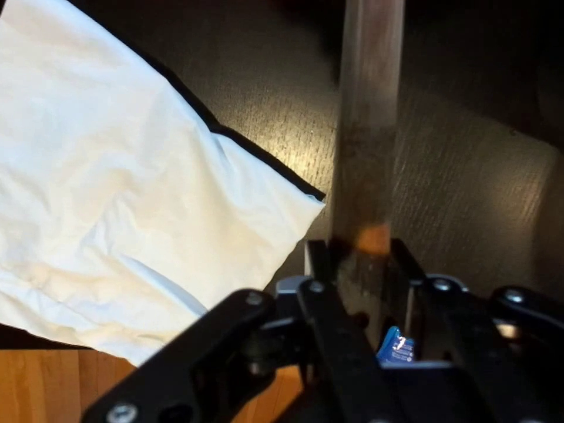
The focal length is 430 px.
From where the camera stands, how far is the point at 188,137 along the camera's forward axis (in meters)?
0.315

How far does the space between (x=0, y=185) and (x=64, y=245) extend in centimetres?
6.6

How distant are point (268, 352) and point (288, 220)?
231 mm

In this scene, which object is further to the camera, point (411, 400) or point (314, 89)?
point (314, 89)

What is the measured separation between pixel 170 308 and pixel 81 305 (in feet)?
0.249

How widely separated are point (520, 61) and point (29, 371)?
1.760m

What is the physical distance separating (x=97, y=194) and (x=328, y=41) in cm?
20.6

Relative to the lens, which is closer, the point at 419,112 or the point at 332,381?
the point at 332,381

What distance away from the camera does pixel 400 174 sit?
349 millimetres

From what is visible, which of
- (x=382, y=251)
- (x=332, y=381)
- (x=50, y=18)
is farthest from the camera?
(x=50, y=18)

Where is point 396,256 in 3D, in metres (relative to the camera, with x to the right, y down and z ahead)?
(0.041, 0.016, 0.157)

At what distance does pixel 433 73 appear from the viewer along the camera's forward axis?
0.313 m

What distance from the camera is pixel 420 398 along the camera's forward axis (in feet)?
0.283

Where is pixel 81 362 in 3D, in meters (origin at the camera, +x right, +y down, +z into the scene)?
(-0.701, 0.527, 1.496)

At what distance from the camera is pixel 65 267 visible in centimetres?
35.0

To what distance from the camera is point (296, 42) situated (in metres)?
0.306

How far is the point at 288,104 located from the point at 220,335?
0.249m

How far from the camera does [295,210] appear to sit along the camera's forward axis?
1.129 ft

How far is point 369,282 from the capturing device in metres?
0.164

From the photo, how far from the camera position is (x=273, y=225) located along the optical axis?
1.144 feet

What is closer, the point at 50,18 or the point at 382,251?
the point at 382,251

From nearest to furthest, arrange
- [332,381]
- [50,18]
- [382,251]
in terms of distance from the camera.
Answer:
[332,381] → [382,251] → [50,18]

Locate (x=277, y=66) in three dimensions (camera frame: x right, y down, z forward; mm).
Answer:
(-3, -105, 314)
